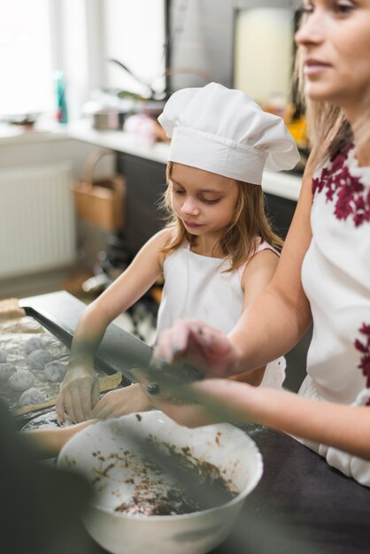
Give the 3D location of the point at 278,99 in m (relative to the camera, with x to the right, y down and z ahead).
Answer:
(0.44, -0.84, 3.25)

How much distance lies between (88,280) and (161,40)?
142 cm

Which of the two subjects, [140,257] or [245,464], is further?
[140,257]

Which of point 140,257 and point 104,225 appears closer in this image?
point 140,257

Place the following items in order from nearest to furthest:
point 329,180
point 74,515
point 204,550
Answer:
point 74,515 → point 204,550 → point 329,180

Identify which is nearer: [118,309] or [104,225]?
[118,309]

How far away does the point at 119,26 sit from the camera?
4.19 metres

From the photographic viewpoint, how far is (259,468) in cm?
85

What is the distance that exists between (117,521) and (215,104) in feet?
2.59

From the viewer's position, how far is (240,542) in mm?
786

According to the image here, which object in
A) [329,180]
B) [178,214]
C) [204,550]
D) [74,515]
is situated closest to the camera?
[74,515]

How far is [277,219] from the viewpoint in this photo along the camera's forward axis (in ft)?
8.19

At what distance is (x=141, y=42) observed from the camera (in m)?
4.03

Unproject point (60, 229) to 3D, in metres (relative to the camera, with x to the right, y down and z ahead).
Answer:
(-0.75, -0.29, 4.17)

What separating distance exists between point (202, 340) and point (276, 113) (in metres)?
2.38

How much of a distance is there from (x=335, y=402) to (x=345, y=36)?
1.90 feet

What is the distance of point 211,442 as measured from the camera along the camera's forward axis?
0.95 m

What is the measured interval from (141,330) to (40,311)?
1941 mm

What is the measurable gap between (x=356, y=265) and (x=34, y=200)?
129 inches

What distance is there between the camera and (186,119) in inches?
50.3

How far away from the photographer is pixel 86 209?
12.9ft

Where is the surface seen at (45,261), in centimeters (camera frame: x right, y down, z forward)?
(-85, -9, 420)

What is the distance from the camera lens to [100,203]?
3.82 meters
